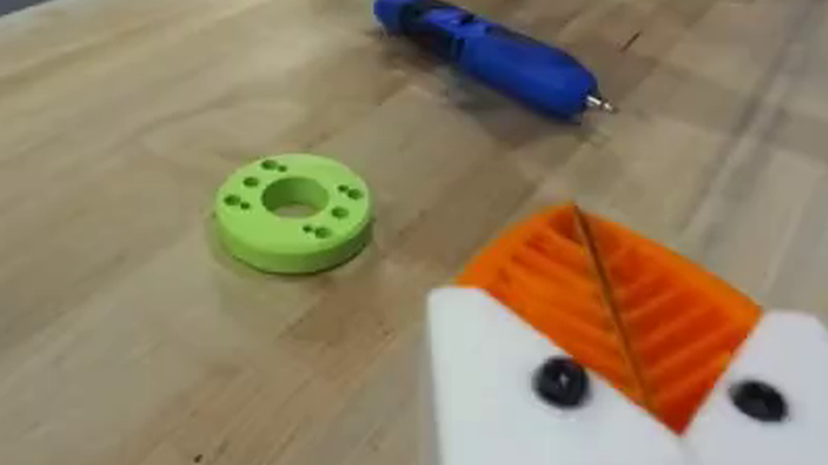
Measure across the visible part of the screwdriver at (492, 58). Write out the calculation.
True size ~ 4.2 cm
Endpoints: (481, 82), (507, 30)
Size in the image = sqrt((507 - 481)**2 + (82 - 30)**2) = 58 px
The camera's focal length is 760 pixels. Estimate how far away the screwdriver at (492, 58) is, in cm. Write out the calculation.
Depth = focal length * true size / size in the image = 760 * 4.2 / 58 = 55.0 cm
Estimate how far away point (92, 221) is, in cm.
43.2
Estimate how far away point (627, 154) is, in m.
0.527
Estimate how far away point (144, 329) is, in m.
0.371
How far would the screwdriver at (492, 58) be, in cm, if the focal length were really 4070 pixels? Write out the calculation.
Depth = focal length * true size / size in the image = 4070 * 4.2 / 58 = 294.7 cm
